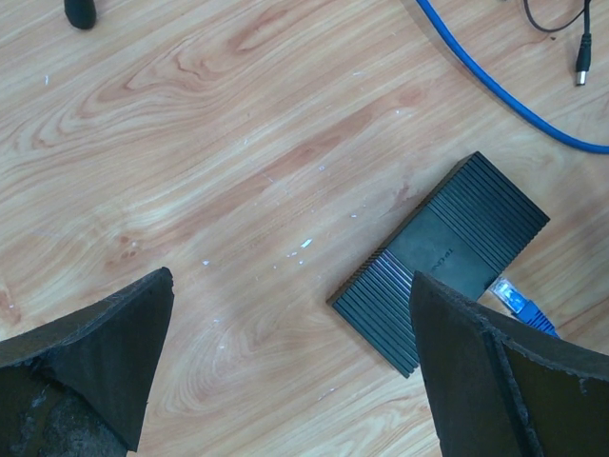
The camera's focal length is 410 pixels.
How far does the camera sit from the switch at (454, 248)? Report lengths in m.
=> About 0.263 metres.
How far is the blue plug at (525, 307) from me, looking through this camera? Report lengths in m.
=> About 0.274 metres.
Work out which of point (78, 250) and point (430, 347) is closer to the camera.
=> Point (430, 347).
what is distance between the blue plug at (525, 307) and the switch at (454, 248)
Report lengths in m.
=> About 0.066 metres.
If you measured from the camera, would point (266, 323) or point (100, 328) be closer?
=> Point (100, 328).
